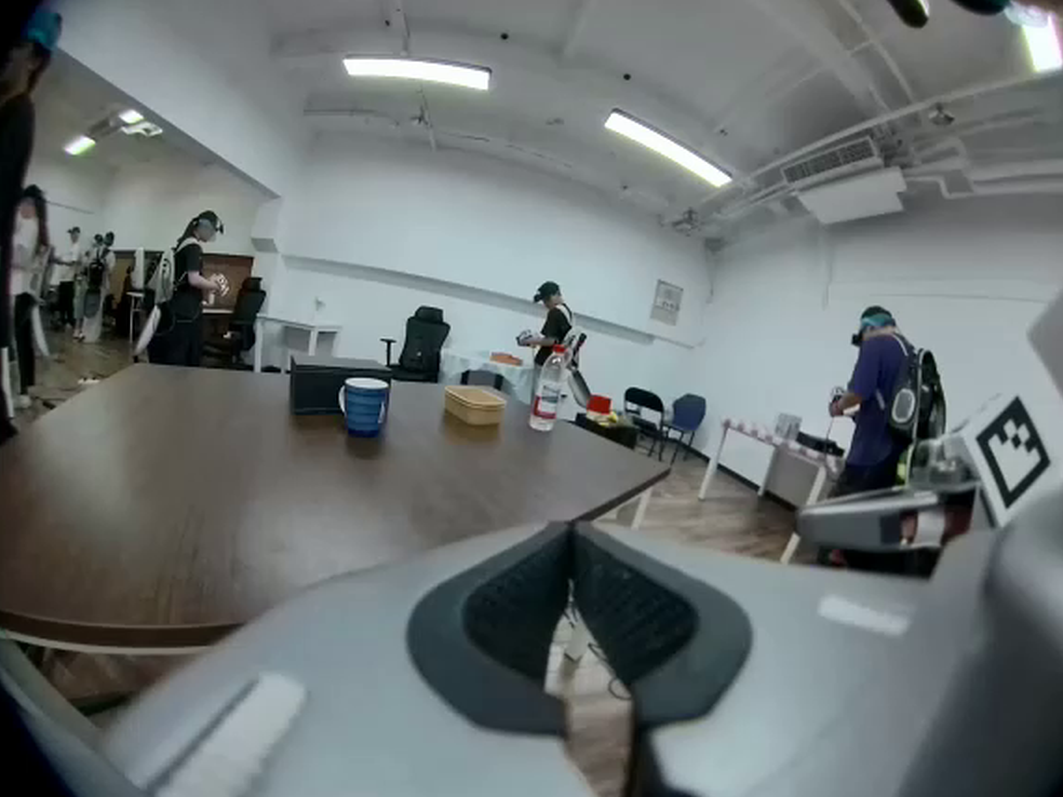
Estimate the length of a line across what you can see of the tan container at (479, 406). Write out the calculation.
Real size ≈ 16.4 cm
Opposite edges: (445, 405), (505, 405)
Size in pixels = 505 - 445 = 60 px
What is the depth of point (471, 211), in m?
3.174
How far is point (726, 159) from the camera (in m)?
2.318
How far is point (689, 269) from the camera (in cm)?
416.7
